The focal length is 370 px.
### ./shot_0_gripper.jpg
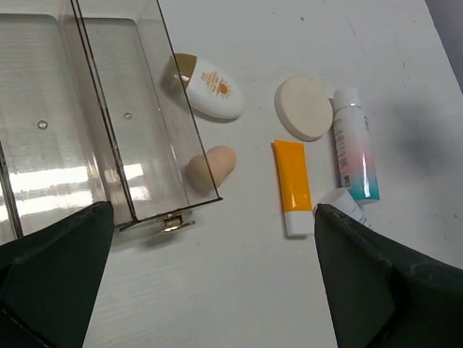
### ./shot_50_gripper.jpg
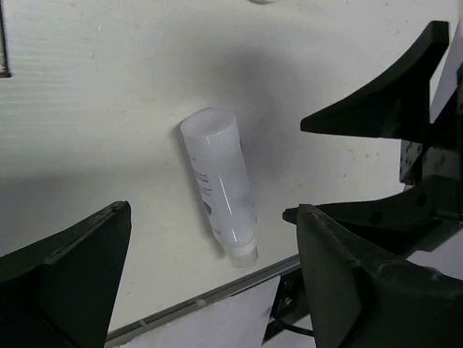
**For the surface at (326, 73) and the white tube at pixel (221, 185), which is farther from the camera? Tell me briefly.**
Looks like the surface at (326, 73).

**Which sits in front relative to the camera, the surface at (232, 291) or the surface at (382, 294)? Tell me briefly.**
Looks like the surface at (382, 294).

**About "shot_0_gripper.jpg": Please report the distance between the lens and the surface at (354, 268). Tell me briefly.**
About 4.0in.

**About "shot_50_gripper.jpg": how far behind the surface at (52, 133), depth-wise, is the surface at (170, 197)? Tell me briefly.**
3.4in more distance.

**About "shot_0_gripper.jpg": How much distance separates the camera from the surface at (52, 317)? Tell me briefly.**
Approximately 3.9in.

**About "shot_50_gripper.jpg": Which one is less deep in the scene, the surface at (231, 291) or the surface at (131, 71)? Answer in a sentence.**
The surface at (131, 71) is in front.

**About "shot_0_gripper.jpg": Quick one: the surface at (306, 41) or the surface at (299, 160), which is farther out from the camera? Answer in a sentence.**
The surface at (306, 41) is farther.

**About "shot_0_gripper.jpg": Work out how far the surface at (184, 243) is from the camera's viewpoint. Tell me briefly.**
Estimated at 14.4in.

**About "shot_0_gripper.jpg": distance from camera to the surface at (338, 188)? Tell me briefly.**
Maybe 18.2in.

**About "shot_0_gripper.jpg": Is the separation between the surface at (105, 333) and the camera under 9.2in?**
nope

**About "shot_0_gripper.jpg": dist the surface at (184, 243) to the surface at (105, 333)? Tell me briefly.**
Around 4.1in, point to point.

